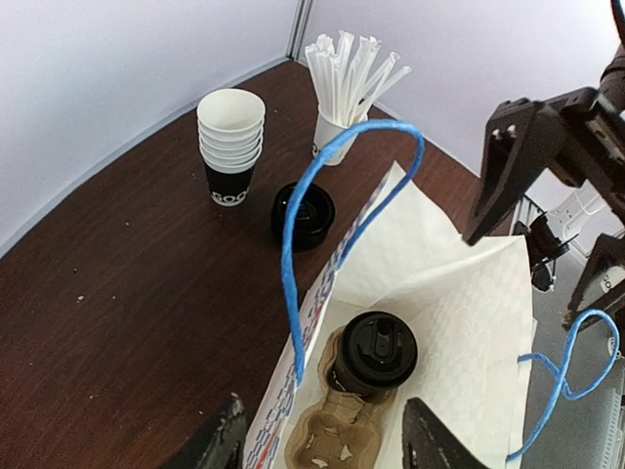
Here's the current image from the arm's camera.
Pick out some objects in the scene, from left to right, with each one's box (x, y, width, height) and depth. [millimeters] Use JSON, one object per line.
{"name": "stacked paper cup", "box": [197, 89, 69, 118], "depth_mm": 406}
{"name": "white straw cup", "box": [197, 89, 69, 53], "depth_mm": 402}
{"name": "white paper bag", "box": [244, 163, 288, 306], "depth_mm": 300}
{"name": "black cup lid", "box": [271, 183, 64, 68], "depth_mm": 480}
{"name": "white straw cup", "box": [312, 109, 56, 57], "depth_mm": 542}
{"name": "black cup lid", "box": [342, 312, 76, 76], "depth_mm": 323}

